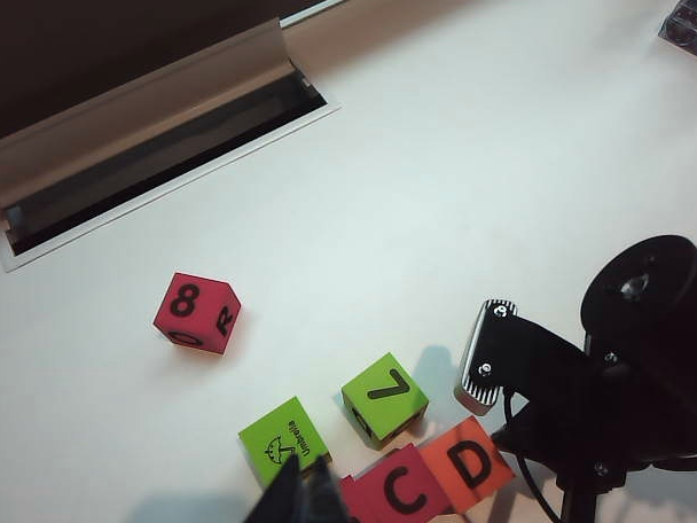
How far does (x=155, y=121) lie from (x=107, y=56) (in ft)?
0.266

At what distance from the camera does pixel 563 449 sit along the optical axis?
307 millimetres

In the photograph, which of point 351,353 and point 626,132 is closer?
point 351,353

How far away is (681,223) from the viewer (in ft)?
1.717

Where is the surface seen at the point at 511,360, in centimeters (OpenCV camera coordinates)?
(9.6, 5.9, 30.6)

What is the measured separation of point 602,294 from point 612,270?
0.014 metres

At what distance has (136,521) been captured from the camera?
0.419 metres

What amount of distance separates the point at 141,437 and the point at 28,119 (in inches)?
14.06

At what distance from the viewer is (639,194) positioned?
54.2 centimetres

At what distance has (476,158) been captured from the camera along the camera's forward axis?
1.883 feet

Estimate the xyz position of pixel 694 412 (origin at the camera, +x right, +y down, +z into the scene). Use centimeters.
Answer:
(16.2, 7.1, 24.2)

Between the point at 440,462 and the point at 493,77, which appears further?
the point at 493,77

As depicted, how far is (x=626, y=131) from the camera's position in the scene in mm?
581

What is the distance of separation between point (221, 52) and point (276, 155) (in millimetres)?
137

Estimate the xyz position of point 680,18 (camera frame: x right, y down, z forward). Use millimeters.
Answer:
(397, -291, 620)

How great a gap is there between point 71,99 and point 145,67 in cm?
8.5

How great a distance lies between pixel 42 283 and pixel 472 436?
1.424 feet

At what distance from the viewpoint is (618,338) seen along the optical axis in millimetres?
240

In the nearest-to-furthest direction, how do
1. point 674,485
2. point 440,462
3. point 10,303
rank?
point 440,462 → point 674,485 → point 10,303

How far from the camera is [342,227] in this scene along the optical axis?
540mm

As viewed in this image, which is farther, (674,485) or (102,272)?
(102,272)

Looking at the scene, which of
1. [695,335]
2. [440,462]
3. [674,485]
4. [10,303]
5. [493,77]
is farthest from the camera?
[493,77]

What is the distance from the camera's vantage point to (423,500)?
1.215 feet
